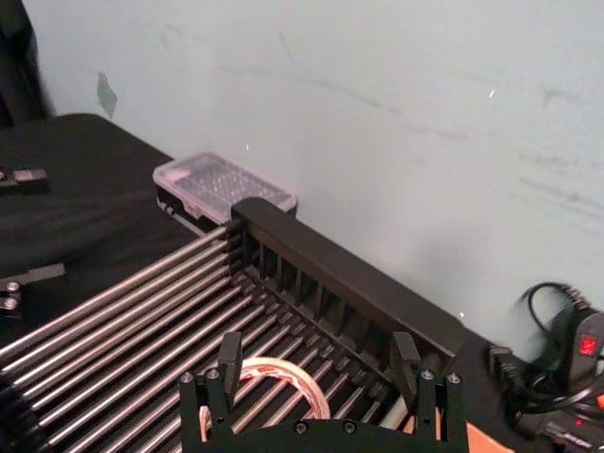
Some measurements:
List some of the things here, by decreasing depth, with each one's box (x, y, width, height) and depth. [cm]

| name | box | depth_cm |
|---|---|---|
| clear plastic box | [153, 153, 144, 74] | 42.9 |
| black metal roller rack | [0, 199, 465, 254] | 28.0 |
| black power strip | [488, 282, 116, 171] | 24.2 |

